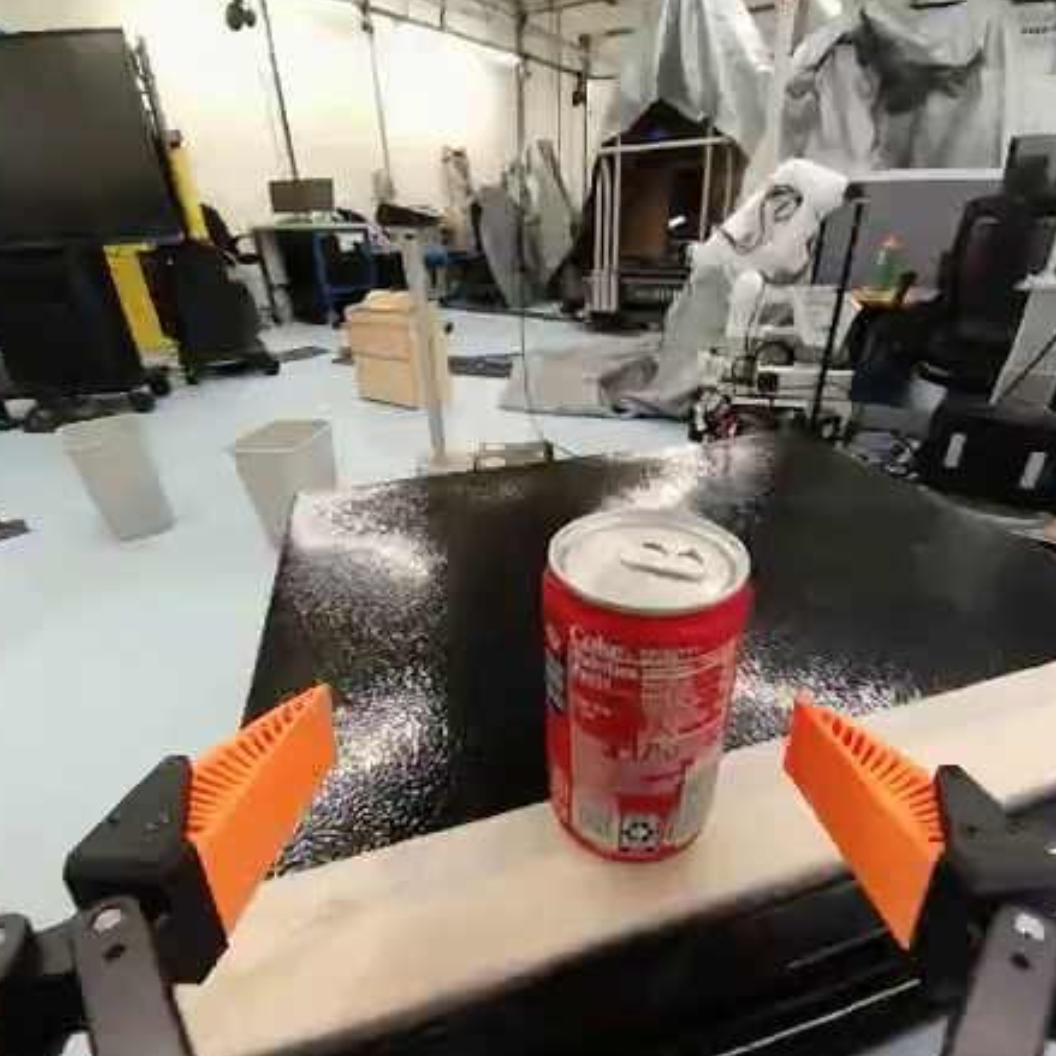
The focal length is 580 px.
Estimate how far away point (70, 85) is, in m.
2.577
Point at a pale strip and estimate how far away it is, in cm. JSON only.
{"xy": [381, 936], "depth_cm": 17.9}
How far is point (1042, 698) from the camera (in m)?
0.250
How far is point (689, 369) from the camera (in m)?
2.990
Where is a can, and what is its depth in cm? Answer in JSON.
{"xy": [648, 588], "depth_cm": 14.4}
